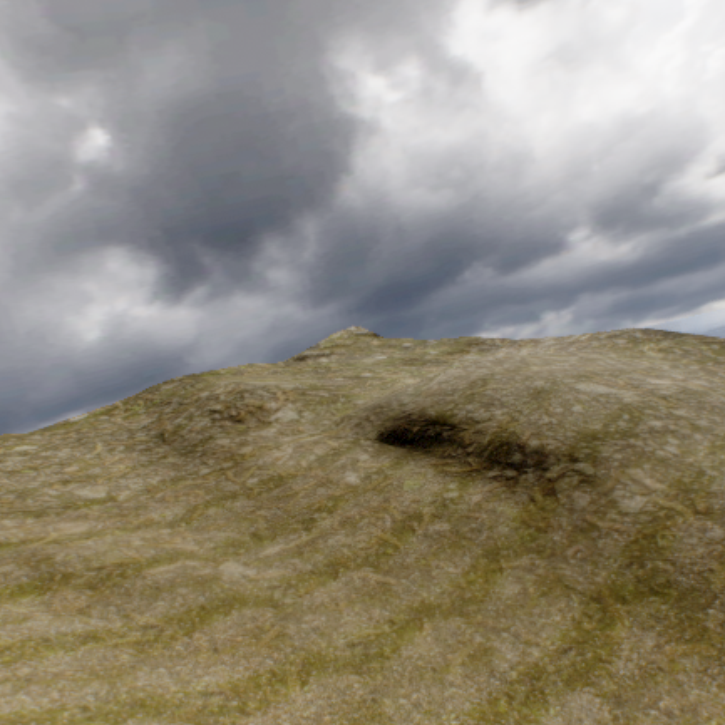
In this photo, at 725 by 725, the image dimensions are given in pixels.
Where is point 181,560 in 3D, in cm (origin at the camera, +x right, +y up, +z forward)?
(-497, -550, 1422)

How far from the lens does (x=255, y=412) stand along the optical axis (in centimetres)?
2765

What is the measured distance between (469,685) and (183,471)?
15.3 m

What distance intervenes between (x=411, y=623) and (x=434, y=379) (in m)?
15.0

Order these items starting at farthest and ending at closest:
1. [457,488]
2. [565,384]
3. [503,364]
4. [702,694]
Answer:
[503,364] → [565,384] → [457,488] → [702,694]

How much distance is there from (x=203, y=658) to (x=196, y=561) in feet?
14.9

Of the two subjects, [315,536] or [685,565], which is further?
[315,536]

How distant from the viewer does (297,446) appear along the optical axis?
22813 mm

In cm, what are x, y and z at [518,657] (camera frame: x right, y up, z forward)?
(318, -603, 1018)

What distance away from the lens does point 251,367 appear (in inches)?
1555

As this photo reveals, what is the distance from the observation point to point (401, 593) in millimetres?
12640

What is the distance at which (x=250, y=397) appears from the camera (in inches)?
1136

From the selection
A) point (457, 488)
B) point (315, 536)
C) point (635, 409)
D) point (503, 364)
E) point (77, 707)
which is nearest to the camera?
point (77, 707)

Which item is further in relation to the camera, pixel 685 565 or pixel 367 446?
pixel 367 446

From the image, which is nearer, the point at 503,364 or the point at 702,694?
the point at 702,694

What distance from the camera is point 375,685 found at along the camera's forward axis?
30.7 feet

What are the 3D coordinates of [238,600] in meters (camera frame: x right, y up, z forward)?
(-2.97, -5.75, 12.25)

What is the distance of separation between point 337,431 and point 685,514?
49.2 feet

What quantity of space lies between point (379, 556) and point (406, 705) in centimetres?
561

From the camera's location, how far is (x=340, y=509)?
56.3 ft

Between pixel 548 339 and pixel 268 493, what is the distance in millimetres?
30757

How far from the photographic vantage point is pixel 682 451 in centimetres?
1628

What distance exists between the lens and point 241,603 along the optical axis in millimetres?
12106
